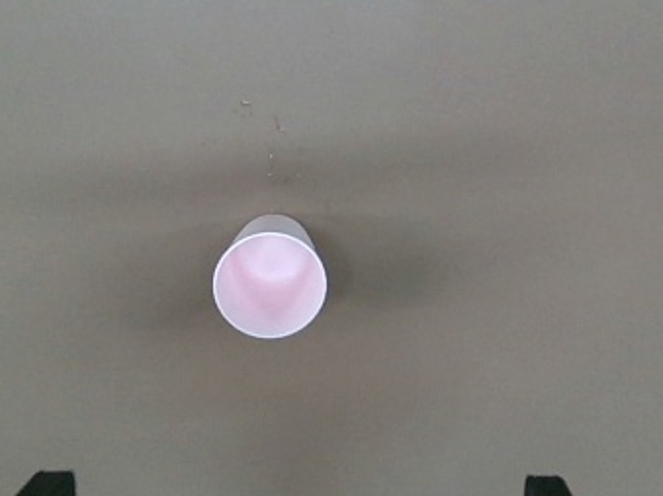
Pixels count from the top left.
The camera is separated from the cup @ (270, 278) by 0.551 meters.
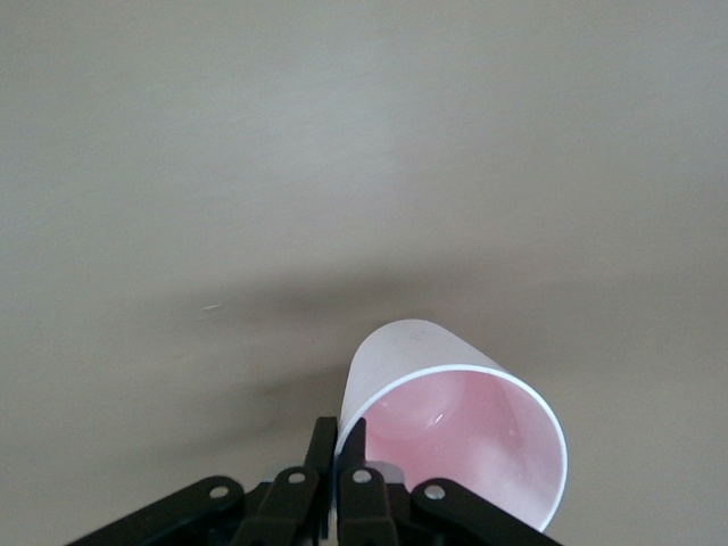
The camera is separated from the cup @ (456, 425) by 0.216 meters.
